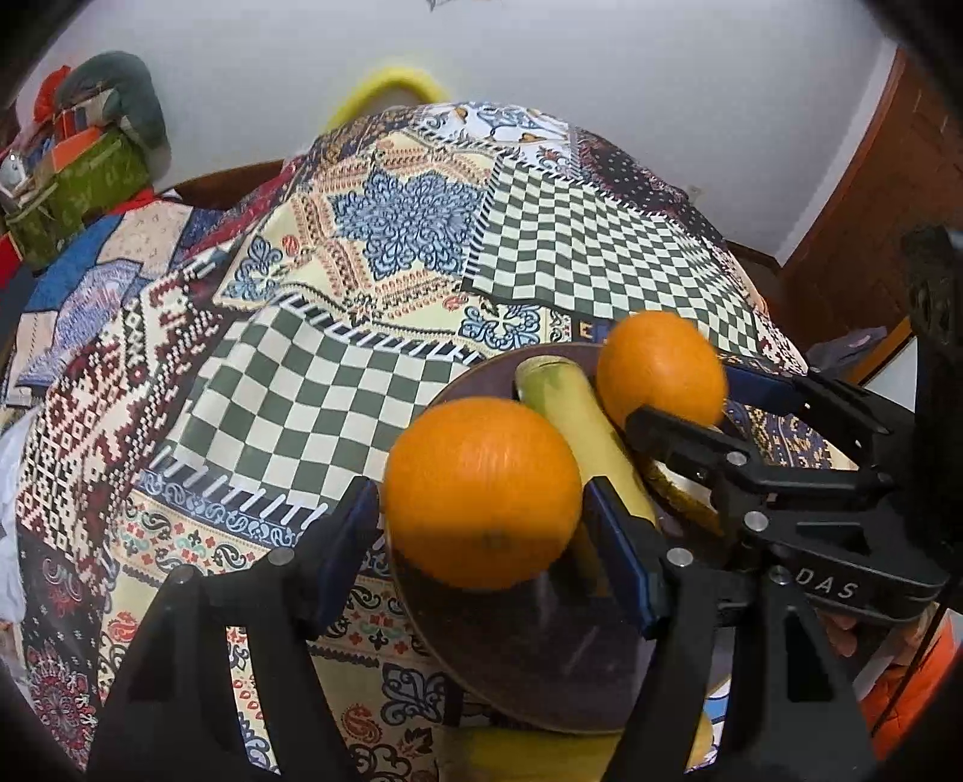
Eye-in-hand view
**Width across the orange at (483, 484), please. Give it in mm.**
58 mm

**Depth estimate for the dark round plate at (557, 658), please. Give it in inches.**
4.3 in

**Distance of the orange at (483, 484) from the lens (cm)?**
9.1 cm

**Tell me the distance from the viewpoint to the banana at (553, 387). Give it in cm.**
16.8 cm

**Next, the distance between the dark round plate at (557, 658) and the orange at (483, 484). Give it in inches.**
3.3 in

